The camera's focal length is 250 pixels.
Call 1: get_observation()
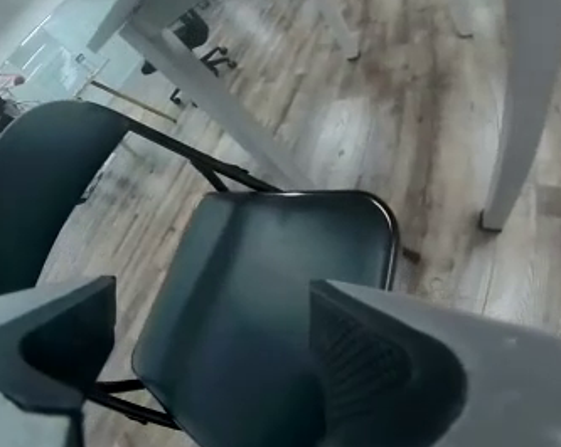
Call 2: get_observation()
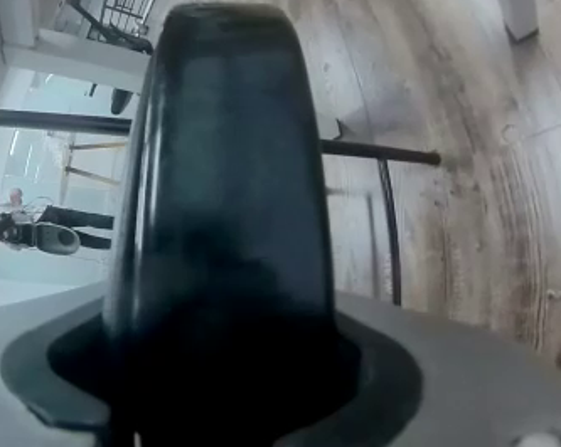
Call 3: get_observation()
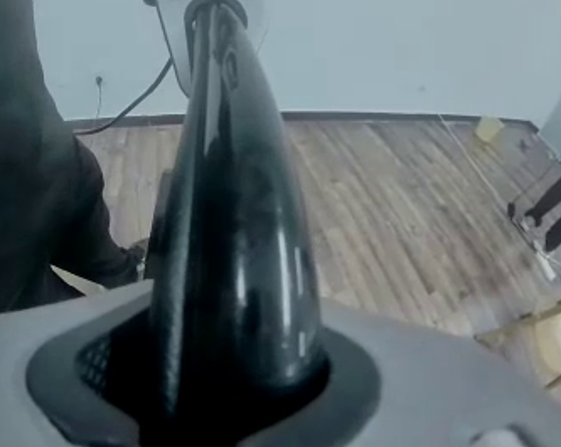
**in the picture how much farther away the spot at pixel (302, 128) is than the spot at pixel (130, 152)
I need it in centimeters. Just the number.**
48.8

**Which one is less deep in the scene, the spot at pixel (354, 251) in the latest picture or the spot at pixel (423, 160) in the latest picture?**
spot at pixel (354, 251) in the latest picture

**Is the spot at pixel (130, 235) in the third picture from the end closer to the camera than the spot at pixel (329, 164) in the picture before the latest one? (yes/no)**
No.

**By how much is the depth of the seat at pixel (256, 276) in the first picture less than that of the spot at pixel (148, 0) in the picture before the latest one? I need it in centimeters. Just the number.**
269.1

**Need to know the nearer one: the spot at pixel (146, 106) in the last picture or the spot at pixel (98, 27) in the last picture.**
spot at pixel (98, 27) in the last picture

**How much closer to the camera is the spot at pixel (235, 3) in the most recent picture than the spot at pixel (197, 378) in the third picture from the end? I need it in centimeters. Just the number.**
17.6

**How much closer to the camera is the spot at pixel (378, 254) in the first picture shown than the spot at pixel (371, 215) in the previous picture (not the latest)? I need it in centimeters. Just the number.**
29.7

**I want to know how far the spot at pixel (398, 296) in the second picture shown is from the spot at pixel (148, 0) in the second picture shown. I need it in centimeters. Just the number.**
553.0

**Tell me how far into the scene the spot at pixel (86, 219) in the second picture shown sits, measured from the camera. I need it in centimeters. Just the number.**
197.1

